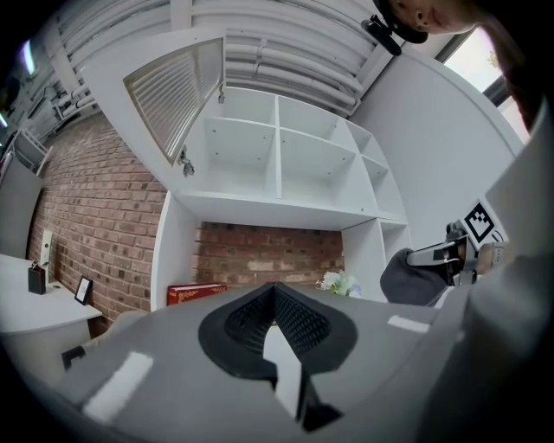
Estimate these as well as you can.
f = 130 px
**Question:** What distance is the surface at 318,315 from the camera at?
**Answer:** About 6.1 centimeters.

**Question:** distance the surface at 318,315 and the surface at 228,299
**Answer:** About 5.8 centimeters.

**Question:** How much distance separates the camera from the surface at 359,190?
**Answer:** About 52.6 centimeters.

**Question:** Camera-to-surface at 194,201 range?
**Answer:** About 32.6 centimeters.

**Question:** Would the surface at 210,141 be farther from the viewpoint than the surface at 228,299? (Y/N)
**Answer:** Y.

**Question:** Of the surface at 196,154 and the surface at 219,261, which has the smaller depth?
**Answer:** The surface at 196,154.

